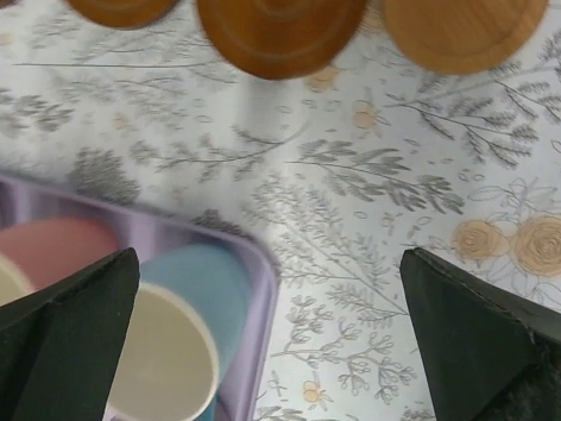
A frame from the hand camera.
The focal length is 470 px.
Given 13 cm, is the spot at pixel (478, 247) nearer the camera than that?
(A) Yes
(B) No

B

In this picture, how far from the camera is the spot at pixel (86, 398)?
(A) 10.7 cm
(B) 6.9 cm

A

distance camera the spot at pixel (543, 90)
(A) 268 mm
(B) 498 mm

A

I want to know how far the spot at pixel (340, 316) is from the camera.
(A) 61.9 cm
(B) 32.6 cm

B

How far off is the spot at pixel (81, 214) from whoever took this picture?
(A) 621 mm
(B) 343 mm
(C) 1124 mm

B

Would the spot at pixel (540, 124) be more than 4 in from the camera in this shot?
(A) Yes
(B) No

A

